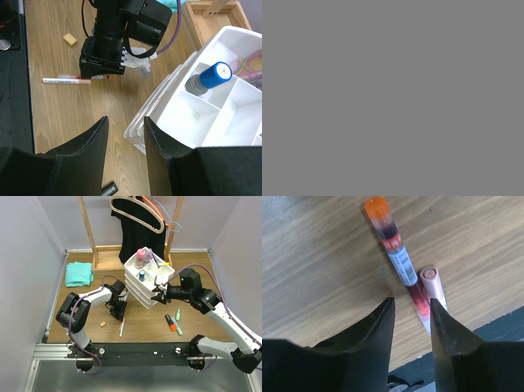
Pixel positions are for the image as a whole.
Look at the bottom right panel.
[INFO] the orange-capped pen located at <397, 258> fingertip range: 4.4 centimetres
